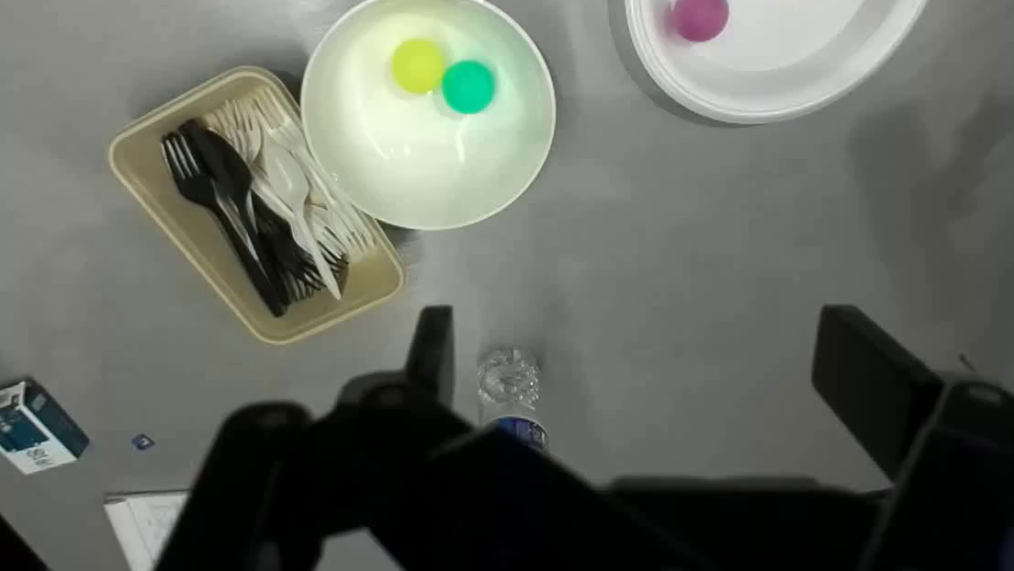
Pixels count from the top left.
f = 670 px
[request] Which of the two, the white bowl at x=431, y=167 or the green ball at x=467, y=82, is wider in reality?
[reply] the white bowl
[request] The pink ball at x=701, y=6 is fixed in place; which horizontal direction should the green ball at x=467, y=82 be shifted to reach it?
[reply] right
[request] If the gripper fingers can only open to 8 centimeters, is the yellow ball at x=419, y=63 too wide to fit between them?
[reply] no
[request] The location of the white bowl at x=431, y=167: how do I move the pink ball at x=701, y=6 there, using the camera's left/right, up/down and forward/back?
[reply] left: 19.9 centimeters, down: 10.8 centimeters and forward: 6.1 centimeters
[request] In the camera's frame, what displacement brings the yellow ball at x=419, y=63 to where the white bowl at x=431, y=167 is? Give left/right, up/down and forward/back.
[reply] right: 0.3 centimeters, down: 7.0 centimeters and forward: 5.3 centimeters
